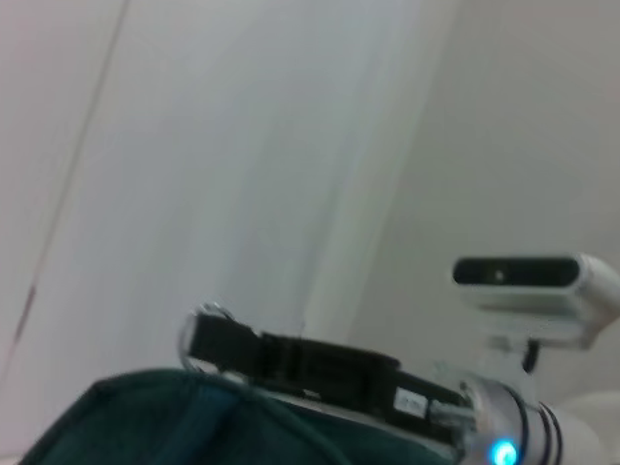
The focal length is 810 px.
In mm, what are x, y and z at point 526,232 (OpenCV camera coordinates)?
(428, 0, 1600)

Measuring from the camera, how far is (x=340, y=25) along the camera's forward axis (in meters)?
1.069

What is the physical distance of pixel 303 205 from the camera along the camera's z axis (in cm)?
115.1

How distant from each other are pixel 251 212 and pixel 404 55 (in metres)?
0.542

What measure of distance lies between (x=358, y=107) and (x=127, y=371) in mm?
591

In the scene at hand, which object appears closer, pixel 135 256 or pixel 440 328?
pixel 135 256

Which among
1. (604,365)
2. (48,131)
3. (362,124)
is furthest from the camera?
(604,365)

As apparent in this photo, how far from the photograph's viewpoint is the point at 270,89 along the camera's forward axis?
928mm

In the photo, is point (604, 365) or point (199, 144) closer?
point (199, 144)

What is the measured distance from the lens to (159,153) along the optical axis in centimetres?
75.2

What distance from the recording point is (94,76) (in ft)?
2.075

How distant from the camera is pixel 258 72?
886 mm

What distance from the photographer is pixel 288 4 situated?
90.5 centimetres

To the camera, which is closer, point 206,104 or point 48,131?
point 48,131

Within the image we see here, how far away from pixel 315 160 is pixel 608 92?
29.41 inches

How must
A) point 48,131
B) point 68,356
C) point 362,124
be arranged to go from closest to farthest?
point 48,131 → point 68,356 → point 362,124

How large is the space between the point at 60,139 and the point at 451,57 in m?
1.173

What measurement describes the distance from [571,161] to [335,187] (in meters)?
0.578

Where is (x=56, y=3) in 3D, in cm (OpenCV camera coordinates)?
(-17.3, -15.7, 57.3)

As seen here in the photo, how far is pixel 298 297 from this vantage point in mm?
1266

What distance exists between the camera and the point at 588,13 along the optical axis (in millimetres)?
1600

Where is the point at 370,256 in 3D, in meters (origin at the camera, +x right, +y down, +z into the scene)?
(0.121, 0.048, 1.629)

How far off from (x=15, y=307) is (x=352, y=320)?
107.1 centimetres
